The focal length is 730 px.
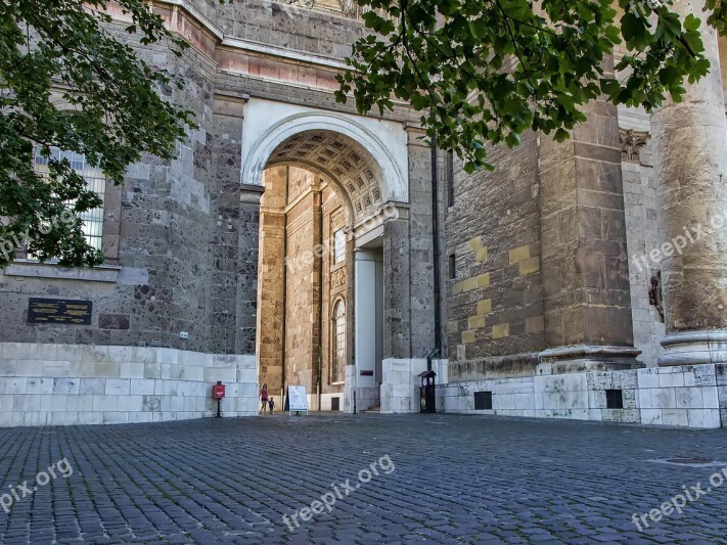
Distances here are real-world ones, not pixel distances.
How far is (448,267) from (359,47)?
17.1 m

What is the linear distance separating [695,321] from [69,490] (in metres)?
11.2

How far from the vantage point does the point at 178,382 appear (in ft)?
60.0

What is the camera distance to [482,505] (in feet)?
17.5

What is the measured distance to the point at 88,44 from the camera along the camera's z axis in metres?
7.81

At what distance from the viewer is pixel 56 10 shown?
7.94m

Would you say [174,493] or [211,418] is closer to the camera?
[174,493]

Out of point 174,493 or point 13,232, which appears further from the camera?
point 13,232

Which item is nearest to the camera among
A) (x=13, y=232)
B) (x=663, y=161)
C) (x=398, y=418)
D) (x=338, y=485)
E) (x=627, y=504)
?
(x=627, y=504)

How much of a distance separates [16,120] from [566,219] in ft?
40.0

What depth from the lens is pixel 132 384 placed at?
56.7ft

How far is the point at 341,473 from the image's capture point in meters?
7.21

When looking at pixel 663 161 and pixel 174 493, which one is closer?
pixel 174 493

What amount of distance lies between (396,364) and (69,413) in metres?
9.77

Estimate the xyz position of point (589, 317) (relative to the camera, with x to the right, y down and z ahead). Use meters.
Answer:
(4.96, 0.99, 16.03)

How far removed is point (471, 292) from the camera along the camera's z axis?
2160 centimetres

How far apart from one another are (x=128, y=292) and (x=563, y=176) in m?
10.7

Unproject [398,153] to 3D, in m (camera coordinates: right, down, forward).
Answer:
(1.13, -3.85, 23.73)

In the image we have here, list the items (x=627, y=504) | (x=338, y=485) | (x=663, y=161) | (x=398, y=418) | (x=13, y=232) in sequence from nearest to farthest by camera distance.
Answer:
(x=627, y=504) < (x=338, y=485) < (x=13, y=232) < (x=663, y=161) < (x=398, y=418)

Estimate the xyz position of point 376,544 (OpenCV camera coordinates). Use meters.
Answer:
(0.08, 1.57, 4.21)

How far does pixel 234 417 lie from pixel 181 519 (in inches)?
578

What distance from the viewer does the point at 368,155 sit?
2359cm

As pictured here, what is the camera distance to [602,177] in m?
16.9
